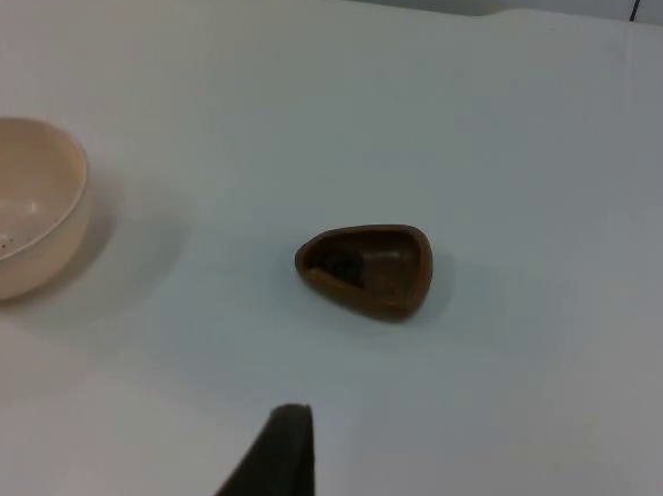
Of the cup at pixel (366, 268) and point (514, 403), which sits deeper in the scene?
the cup at pixel (366, 268)
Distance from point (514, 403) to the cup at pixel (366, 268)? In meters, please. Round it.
about 0.14 meters
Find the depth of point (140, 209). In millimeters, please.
about 545 millimeters
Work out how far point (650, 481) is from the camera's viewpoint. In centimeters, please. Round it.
about 39 centimeters
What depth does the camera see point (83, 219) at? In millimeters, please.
about 476 millimeters
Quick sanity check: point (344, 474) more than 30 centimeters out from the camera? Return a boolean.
true
